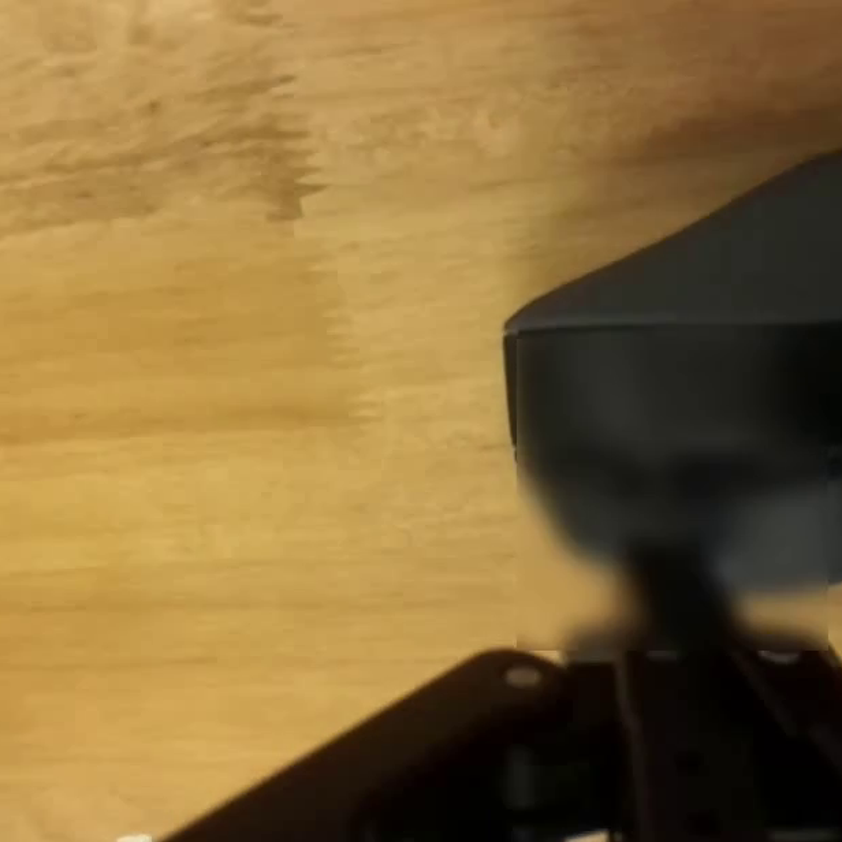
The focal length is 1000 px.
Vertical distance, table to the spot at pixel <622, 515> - 40 mm
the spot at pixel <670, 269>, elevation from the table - 27 mm
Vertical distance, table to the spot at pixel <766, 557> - 41 mm
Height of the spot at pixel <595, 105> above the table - 0 mm
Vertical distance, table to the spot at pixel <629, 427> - 38 mm
